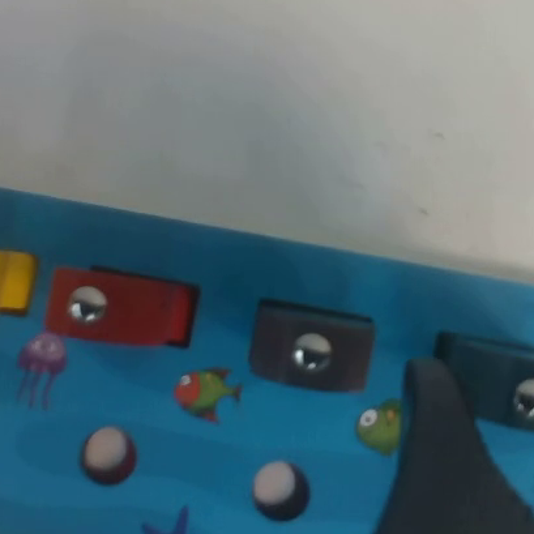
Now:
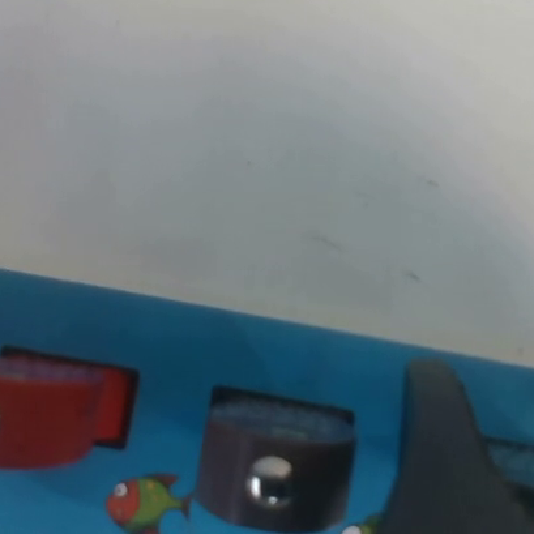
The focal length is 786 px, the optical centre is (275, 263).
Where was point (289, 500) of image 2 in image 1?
[325, 365]
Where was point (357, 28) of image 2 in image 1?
[376, 5]
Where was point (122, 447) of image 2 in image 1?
[186, 346]
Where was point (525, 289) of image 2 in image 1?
[514, 221]
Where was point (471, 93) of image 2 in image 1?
[471, 59]
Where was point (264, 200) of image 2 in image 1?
[299, 149]
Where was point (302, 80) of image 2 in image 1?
[330, 49]
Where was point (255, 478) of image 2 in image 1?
[298, 350]
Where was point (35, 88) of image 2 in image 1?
[111, 57]
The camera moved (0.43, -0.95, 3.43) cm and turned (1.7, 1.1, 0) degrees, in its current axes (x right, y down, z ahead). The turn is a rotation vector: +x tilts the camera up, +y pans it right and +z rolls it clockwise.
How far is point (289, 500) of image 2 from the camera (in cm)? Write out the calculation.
Same point in image 1: (325, 365)
Lens distortion: small
Corrected for the turn = (325, 365) rotated by (-1.7, -1.1, 0) degrees = (310, 389)
Parallax in y = 389 - 500 = -111 px
Pixels from centre = 389 - 263 = 126 px
Depth = (focal length * move down - pixels from centre * move ahead) / parallax = (786 * (-0.95) - 126 * 3.43) / (-111) = (-746.7 - 432.18) / (-111) = -1178.88 / (-111) = 10.6 cm
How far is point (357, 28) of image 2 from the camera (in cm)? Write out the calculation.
Same point in image 1: (376, 5)
Lens distortion: small
Corrected for the turn = (376, 5) rotated by (-1.7, -1.1, 0) degrees = (360, 31)
Parallax in x = 360 - 357 = 3 px, too small to triangulate
Estimated depth ~ 15.8 cm
